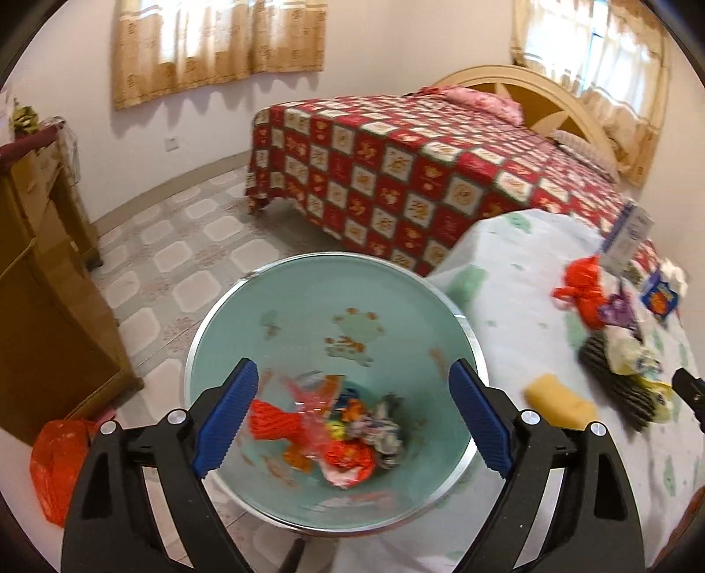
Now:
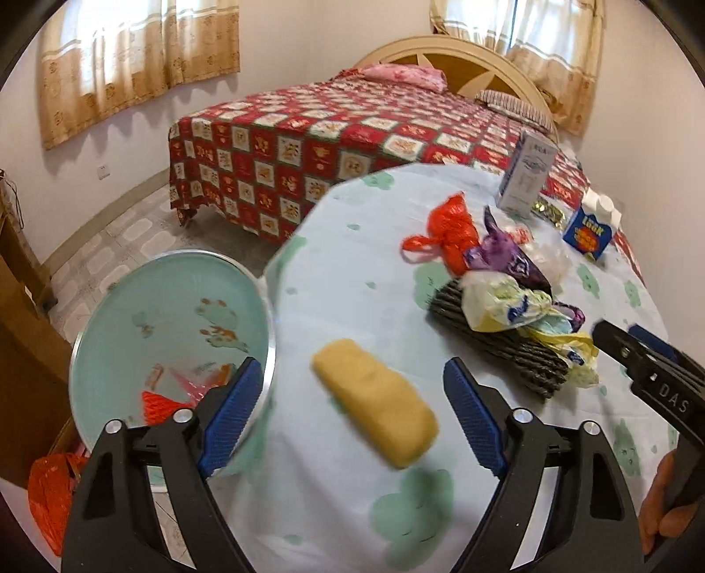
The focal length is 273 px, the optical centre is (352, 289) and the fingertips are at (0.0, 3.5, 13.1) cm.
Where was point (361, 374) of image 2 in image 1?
[570, 403]
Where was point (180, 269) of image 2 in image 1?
[340, 273]
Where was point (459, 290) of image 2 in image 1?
[604, 340]
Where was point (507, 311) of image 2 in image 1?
[637, 361]
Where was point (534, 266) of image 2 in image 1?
[639, 326]
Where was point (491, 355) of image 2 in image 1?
[615, 392]
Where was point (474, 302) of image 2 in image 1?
[617, 352]
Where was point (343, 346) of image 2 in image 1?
[550, 379]
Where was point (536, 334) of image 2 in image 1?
[641, 379]
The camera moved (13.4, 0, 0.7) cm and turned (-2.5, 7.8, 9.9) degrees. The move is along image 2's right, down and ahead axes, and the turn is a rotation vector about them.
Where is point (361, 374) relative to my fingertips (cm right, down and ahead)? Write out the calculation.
Same point in image 1: (570, 403)
Lens distortion: too large to triangulate
Estimated depth ≈ 14.2 cm
Right of the camera ≈ 0.4 cm
Down from the camera ≈ 4.6 cm
Offset = (right, down, depth) − fingertips = (0.4, 4.6, 14.2) − (0.0, 3.5, 13.1) = (0.4, 1.1, 1.1) cm
Between the fingers? maybe
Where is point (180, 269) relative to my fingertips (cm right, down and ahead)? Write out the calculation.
Same point in image 1: (340, 273)
Lens distortion: too large to triangulate
Estimated depth ≈ 24.7 cm
Right of the camera ≈ -18.2 cm
Down from the camera ≈ -2.1 cm
Offset = (right, down, depth) − fingertips = (-18.2, -2.1, 24.7) − (0.0, 3.5, 13.1) = (-18.2, -5.6, 11.6) cm
Between the fingers? no
